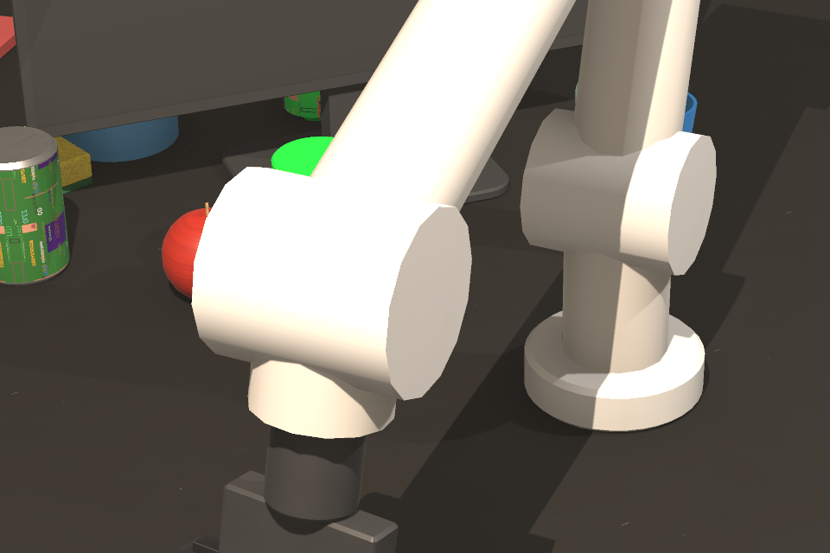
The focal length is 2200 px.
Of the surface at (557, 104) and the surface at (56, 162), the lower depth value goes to the surface at (56, 162).
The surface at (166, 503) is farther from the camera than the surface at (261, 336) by 41 centimetres.
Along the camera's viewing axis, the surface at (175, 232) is 171 centimetres out.
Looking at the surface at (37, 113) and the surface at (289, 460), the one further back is the surface at (37, 113).
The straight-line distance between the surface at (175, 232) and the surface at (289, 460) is 61 centimetres.
